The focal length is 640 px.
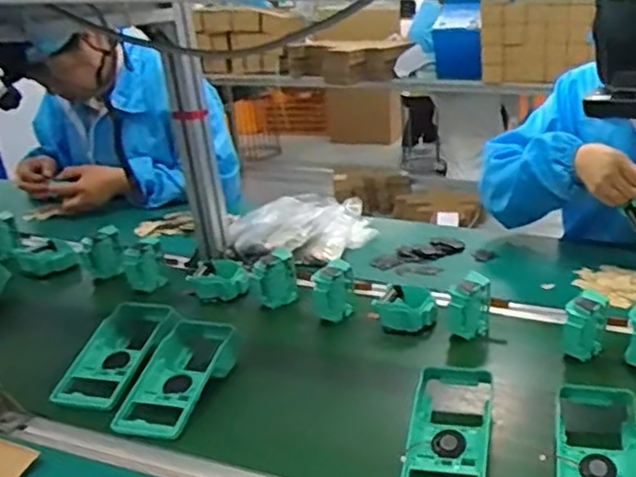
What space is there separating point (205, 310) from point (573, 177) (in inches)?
24.81

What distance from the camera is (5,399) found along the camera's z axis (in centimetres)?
81.0

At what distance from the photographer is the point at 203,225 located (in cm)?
114.7

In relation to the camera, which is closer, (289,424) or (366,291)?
(289,424)

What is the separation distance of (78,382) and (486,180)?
0.754 metres

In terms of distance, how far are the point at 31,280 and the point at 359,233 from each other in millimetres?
574

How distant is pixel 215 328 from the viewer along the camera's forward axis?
88.2 centimetres

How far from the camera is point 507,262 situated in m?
1.135

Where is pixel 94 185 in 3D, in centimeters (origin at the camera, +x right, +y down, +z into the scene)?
(-48.1, -10.7, 154.0)

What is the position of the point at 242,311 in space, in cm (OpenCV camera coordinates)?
(-11.4, 12.0, 104.5)

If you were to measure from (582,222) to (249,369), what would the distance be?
675 mm

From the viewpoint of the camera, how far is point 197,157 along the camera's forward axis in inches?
43.66

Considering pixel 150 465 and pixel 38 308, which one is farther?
pixel 38 308

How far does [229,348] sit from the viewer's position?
0.827 m

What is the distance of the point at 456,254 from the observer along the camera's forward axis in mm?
1133

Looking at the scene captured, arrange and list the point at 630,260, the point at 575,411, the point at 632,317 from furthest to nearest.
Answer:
the point at 630,260
the point at 632,317
the point at 575,411

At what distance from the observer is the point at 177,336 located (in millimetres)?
873

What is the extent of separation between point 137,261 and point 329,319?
35.2 cm

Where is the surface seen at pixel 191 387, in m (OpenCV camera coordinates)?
(-0.146, 0.181, 0.785)

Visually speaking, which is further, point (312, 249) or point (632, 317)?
point (312, 249)

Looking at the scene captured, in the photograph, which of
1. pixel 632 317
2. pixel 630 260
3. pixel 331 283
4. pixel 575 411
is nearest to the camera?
pixel 575 411

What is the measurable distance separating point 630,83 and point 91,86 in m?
1.160

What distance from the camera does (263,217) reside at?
119.5 centimetres
